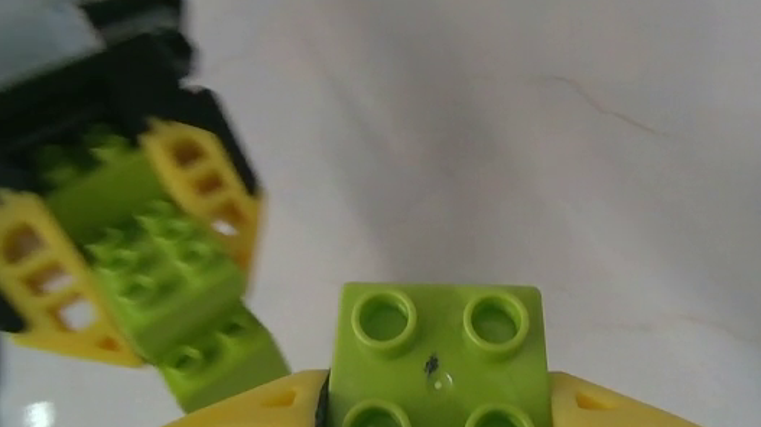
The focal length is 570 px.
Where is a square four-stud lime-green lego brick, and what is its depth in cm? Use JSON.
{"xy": [168, 279], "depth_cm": 16.2}
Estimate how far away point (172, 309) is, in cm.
15.7
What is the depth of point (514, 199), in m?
0.315
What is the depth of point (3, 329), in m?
0.152
